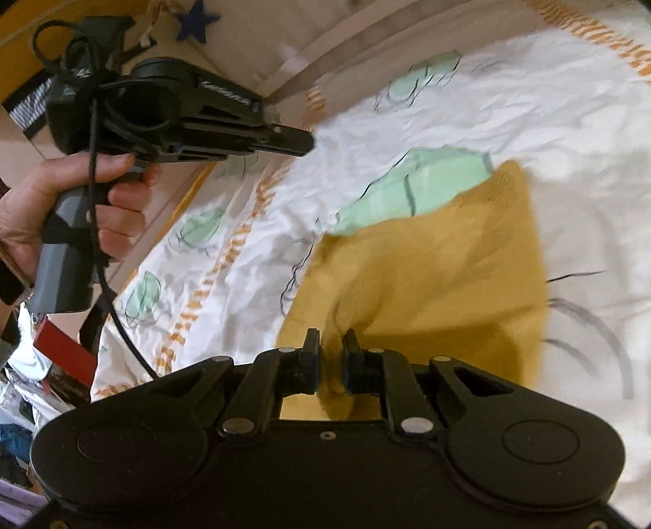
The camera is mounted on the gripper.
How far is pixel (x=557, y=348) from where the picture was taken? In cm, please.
About 12.9 cm.
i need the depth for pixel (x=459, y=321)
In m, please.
I'd say 0.167 m.
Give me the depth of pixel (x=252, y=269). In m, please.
That's 0.470 m.
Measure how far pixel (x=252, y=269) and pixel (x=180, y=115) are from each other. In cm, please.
Approximately 36.2 cm.
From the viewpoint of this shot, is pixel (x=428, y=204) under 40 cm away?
Yes
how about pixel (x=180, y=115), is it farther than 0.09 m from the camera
Yes
